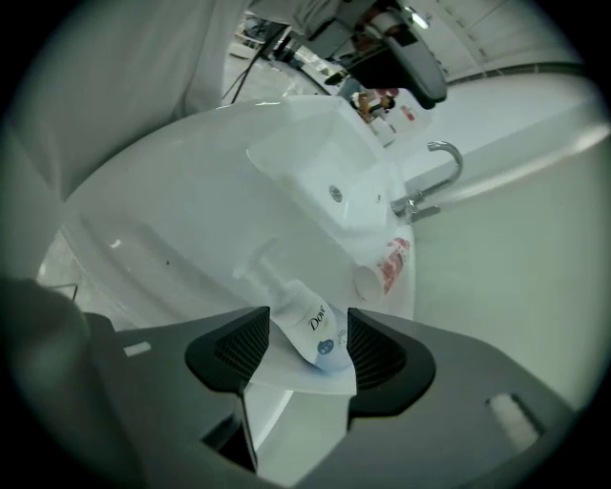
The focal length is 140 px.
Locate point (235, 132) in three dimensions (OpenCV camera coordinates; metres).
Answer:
(-0.101, -0.154, 0.167)

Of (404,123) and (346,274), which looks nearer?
(346,274)

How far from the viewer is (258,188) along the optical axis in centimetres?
17.5

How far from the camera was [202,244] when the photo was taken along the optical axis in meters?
0.114

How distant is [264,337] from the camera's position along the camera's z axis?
87 millimetres

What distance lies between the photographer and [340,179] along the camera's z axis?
1.784 ft

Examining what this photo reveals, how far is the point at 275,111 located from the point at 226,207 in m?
0.240

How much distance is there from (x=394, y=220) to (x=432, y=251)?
220 millimetres

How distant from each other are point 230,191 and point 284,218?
75mm

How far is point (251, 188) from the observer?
6.64 inches

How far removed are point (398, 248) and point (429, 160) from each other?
0.620 meters

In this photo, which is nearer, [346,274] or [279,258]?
[279,258]

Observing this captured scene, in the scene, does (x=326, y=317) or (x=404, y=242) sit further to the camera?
(x=404, y=242)

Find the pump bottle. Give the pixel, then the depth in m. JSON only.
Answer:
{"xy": [315, 324], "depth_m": 0.127}

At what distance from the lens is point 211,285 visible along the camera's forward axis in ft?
0.357

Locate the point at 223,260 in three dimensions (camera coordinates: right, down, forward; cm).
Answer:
(-7.6, 2.0, 12.3)

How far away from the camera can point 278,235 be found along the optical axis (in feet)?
0.569

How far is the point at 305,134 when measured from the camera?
1.150 ft
